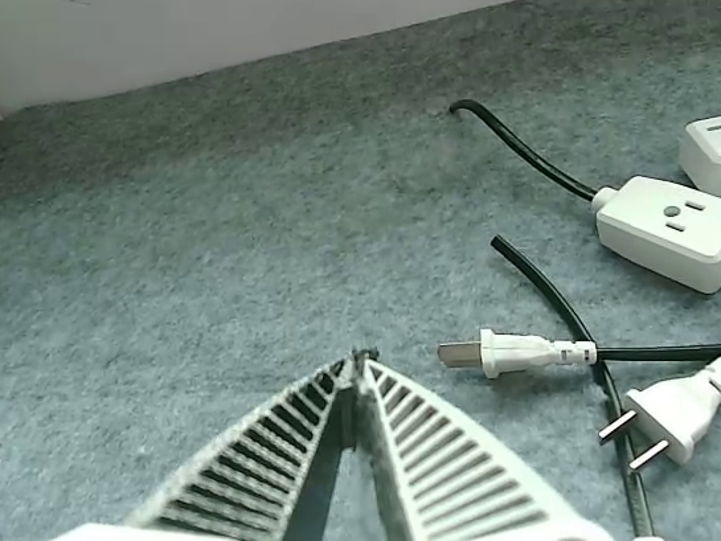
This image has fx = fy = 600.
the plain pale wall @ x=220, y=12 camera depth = 444 millimetres
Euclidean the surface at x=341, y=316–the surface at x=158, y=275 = 119 millimetres
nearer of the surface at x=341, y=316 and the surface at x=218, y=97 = the surface at x=341, y=316
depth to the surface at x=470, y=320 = 236 millimetres
